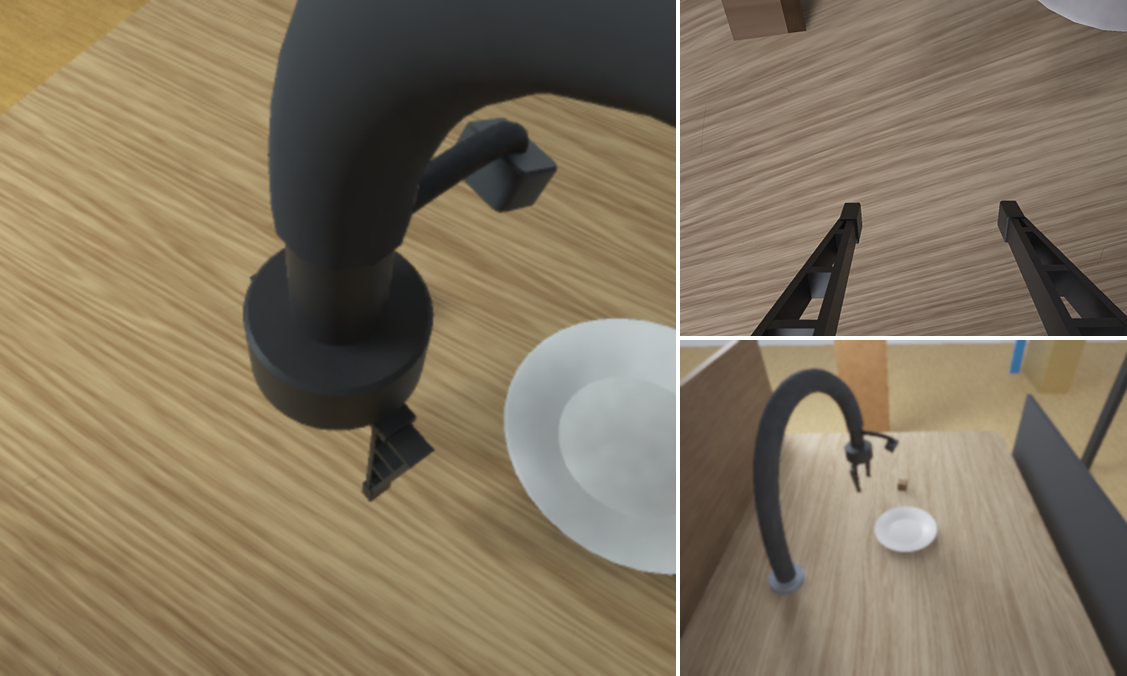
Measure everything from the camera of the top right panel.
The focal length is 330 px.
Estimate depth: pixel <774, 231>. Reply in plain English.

The camera is separated from pixel <774, 231> by 25.8 cm.

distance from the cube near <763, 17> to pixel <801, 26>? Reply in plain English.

The Euclidean distance from the cube near <763, 17> to pixel <801, 26> measures 2.6 cm.

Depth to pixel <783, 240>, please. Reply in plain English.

The estimated depth of pixel <783, 240> from the camera is 26.1 cm.

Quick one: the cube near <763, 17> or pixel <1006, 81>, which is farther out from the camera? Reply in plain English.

As for pixel <1006, 81> and the cube near <763, 17>, the farther away is pixel <1006, 81>.

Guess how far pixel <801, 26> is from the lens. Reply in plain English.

In this image, the depth of pixel <801, 26> is roughly 19.0 cm.

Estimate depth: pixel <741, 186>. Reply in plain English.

In this image, the depth of pixel <741, 186> is roughly 24.3 cm.

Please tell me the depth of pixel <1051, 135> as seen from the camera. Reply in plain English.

In camera coordinates, pixel <1051, 135> has a depth of 21.5 cm.

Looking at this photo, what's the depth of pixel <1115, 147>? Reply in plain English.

The image puts pixel <1115, 147> at a depth of 21.7 cm.

